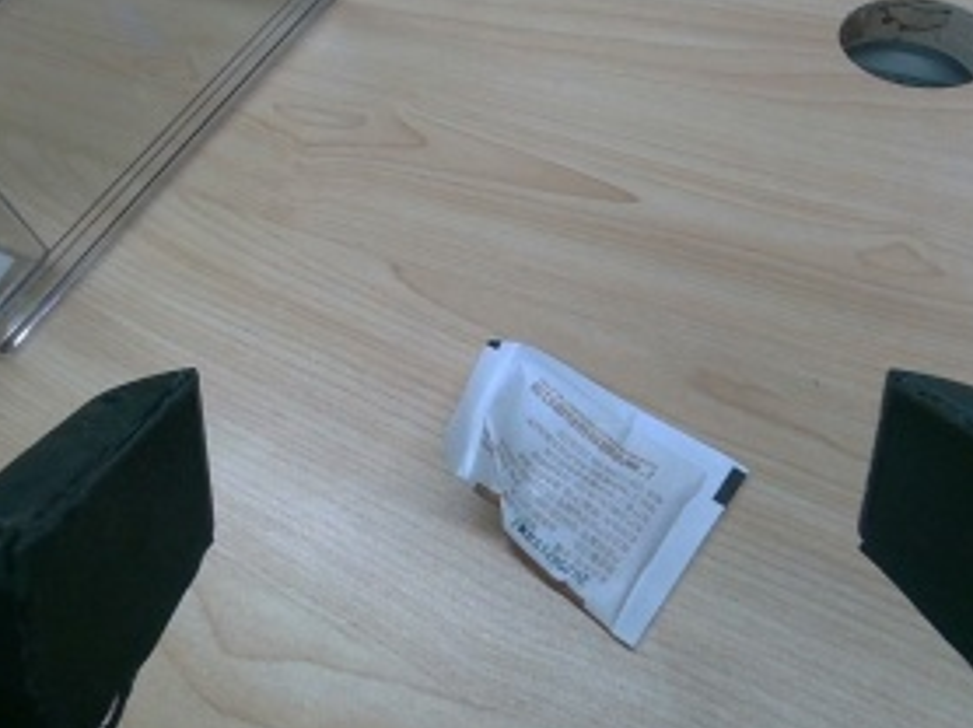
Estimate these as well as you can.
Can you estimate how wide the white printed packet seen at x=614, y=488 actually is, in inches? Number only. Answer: 2.4
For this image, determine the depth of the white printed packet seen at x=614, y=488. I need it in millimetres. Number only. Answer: 173
